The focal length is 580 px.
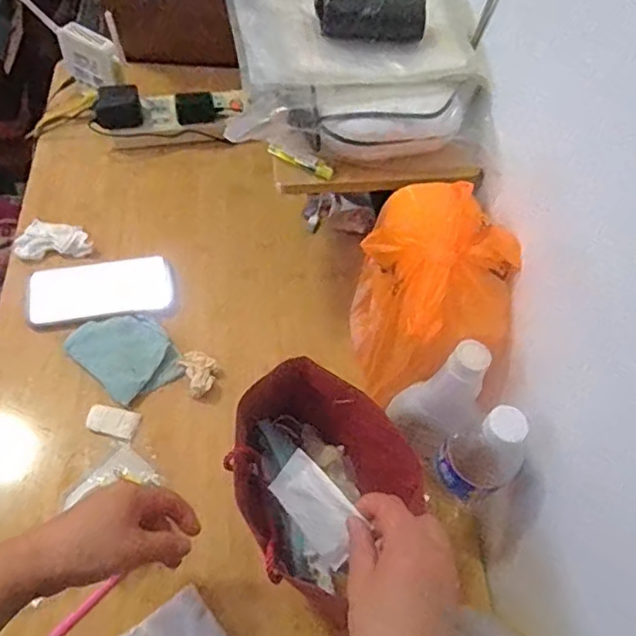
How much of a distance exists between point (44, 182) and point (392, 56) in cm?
51.0

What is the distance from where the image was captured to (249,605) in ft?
1.815

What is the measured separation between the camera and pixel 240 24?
0.592 m

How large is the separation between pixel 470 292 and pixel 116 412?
0.398 m

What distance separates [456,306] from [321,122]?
22.7cm

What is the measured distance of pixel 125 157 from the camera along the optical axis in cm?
85.0

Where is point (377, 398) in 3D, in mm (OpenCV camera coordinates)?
(67, 91, 647)

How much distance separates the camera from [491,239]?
0.543m

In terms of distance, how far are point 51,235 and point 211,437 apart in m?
0.334

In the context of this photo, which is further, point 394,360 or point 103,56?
point 103,56

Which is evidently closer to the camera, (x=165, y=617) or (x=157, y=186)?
(x=165, y=617)

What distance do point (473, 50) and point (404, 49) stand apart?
0.237 ft

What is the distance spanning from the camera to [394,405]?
1.942ft

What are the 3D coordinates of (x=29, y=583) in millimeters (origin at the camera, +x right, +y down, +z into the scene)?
(-178, 165, 361)

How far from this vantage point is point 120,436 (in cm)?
62.5

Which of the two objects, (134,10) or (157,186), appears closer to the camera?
(157,186)

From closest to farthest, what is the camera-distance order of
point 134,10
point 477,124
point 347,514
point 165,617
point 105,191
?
point 347,514 → point 165,617 → point 477,124 → point 105,191 → point 134,10

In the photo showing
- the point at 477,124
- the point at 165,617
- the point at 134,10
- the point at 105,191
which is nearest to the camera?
the point at 165,617

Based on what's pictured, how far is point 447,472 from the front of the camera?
1.667 ft

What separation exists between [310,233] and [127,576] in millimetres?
485

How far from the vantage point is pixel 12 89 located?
1150mm

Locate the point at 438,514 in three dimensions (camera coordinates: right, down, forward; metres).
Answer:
(0.128, 0.208, 0.610)

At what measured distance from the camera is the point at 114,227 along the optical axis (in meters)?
0.797
